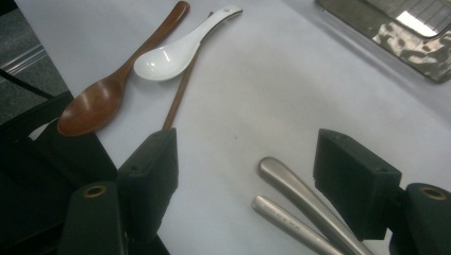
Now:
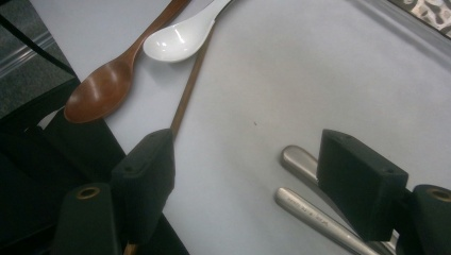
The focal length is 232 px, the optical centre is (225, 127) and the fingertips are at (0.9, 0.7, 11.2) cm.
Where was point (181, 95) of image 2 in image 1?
[168, 110]
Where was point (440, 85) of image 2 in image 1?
[399, 103]
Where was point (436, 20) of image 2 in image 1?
[394, 47]
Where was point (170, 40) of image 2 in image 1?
[159, 61]
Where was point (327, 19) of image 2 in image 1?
[301, 43]
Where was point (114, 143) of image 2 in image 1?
[104, 156]
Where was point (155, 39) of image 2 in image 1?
[145, 60]
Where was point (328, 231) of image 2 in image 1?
[300, 235]
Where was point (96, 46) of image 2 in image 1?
[89, 64]
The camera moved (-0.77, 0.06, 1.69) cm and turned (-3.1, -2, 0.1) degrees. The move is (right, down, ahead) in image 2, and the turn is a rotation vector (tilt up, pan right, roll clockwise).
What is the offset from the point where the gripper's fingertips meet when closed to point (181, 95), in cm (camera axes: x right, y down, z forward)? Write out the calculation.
Same point in image 1: (168, 110)
Lens distortion: small
Corrected for the turn = (168, 110) rotated by (3.1, 2, -0.1) degrees = (176, 98)
Parallax in x = 176 - 181 = -5 px, too small to triangulate
Estimated depth ≈ 19.6 cm
Right of the camera = (x - centre x) · depth / focal length = (181 - 225) · 19.6 / 232 = -3.7 cm
Down from the camera = (y - centre y) · depth / focal length = (95 - 127) · 19.6 / 232 = -2.7 cm
From the fingertips = (right, down, depth) - fingertips = (-3.7, -2.7, 19.6) - (0.9, 0.7, 11.2) = (-4.6, -3.4, 8.4) cm
Would the fingertips close on that exact spot? no
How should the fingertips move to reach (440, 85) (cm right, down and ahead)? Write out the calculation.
Same point in image 1: (399, 103)
Lens distortion: small
Corrected for the turn = (399, 103) rotated by (3.1, 2, -0.1) degrees = (413, 89)
Parallax in x = 413 - 440 = -27 px
Pixels from centre = 413 - 225 = 188 px
Depth = (focal length · move right - pixels from centre · move ahead) / parallax = (232 · (-0.77) - 188 · 1.69) / (-27) = (-178.64 - 317.72) / (-27) = -496.36 / (-27) = 18.4 cm
Right of the camera ≈ 17.3 cm
Down from the camera ≈ -3.4 cm
From the fingertips = (right, down, depth) - fingertips = (17.3, -3.4, 18.4) - (0.9, 0.7, 11.2) = (16.4, -4.1, 7.2) cm
Would the fingertips close on that exact spot? no
